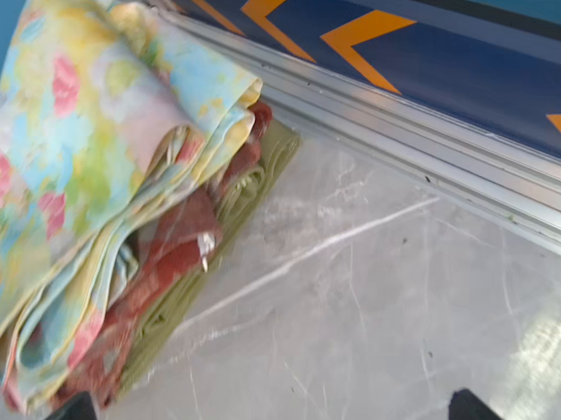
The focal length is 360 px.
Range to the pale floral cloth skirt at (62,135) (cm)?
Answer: 22.6 centimetres
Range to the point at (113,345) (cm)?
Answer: 25.1 centimetres
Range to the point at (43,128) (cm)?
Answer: 23.3 centimetres
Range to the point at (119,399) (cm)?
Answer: 27.8 centimetres
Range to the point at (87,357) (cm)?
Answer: 24.3 centimetres
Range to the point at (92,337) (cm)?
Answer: 21.5 centimetres
